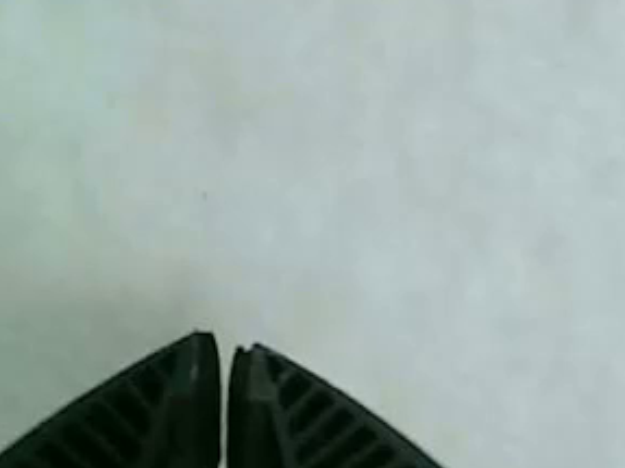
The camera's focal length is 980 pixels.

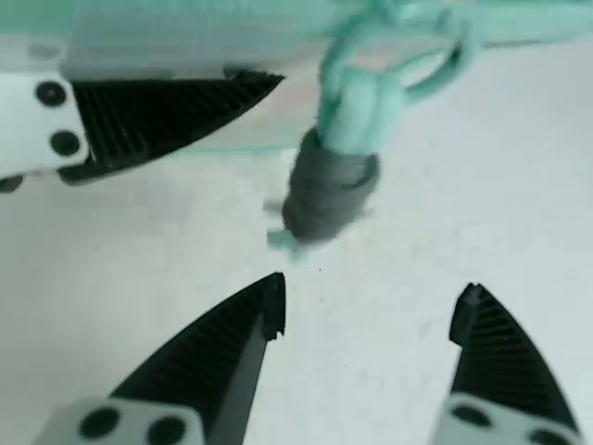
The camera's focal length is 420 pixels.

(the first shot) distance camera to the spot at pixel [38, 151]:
15.0 centimeters.
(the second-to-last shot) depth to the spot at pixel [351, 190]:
14.8 centimeters.
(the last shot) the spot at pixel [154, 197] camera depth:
25.0 centimeters.
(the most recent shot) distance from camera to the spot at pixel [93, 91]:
11.0 centimeters.
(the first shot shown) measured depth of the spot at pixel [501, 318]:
14.5 centimeters.
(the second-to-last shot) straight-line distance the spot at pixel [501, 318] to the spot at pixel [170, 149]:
5.6 centimeters.
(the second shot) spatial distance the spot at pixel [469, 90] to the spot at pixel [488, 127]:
3.1 centimeters.
